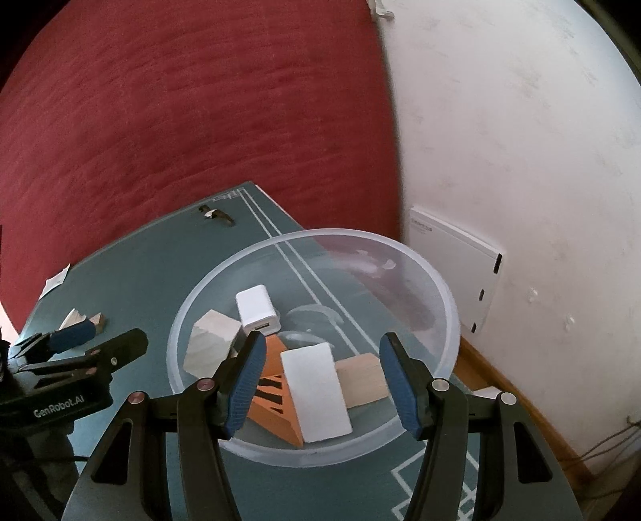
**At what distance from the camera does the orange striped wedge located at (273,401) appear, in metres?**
0.121 m

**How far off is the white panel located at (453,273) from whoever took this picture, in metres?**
0.752 m

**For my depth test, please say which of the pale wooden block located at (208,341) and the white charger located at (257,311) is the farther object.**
the white charger

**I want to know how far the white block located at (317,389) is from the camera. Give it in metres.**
0.131 m

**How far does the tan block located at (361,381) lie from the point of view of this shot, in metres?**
0.146 m

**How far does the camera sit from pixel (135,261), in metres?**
0.377 m

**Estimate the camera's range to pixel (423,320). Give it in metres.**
0.183 m

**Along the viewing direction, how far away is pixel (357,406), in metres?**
0.141 m

